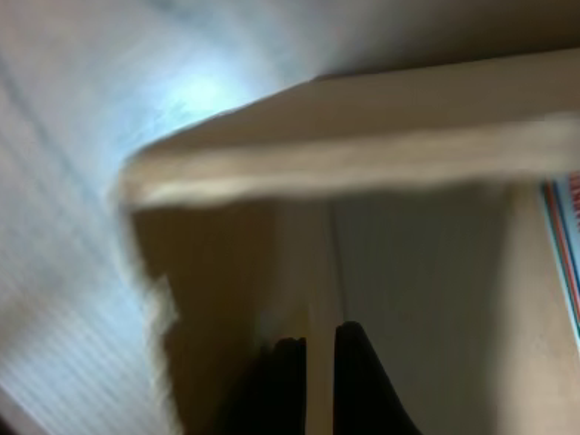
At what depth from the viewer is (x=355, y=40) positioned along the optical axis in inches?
5.26

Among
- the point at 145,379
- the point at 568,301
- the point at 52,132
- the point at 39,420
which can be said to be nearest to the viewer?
the point at 568,301

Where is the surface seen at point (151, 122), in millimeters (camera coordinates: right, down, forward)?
(-45, -31, 157)

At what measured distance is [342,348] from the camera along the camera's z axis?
0.089m

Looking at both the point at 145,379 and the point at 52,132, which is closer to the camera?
the point at 52,132

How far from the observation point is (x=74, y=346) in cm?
19.8

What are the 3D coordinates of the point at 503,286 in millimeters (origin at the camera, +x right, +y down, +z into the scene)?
(66, 21, 147)

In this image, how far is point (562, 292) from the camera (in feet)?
0.468

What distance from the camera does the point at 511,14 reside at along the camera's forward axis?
0.402ft

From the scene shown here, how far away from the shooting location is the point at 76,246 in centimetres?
18.1

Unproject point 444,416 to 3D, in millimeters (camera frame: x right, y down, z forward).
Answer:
(54, 69, 168)

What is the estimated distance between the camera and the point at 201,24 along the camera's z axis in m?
0.142

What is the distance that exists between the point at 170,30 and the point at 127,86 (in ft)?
0.078

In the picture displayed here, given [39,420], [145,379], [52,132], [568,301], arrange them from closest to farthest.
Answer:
[568,301] < [52,132] < [145,379] < [39,420]

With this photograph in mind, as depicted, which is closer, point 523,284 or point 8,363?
point 523,284

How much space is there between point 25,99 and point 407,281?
0.143 meters

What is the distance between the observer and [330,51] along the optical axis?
136mm

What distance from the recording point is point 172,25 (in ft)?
0.474

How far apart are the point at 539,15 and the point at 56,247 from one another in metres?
0.177

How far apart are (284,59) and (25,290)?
5.47 inches

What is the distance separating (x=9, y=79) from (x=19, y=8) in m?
0.024

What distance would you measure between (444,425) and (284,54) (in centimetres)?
13.6
